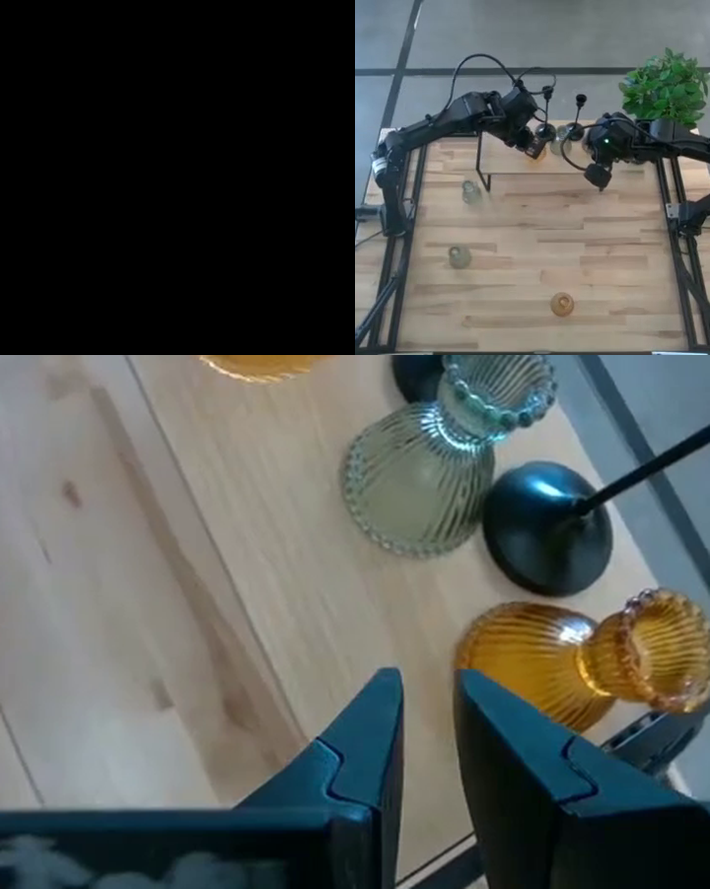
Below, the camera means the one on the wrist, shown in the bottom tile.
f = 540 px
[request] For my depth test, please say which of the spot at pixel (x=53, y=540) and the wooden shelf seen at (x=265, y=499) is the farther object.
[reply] It's the spot at pixel (x=53, y=540).
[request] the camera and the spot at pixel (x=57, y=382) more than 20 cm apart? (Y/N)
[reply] Y
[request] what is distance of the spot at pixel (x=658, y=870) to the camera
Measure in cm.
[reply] 4.4 cm.
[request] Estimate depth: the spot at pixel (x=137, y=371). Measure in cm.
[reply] Its depth is about 23.5 cm.
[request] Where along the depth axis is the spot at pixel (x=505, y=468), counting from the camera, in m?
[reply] I'd estimate 0.263 m.
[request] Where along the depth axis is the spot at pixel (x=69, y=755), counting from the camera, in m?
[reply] Looks like 0.332 m.
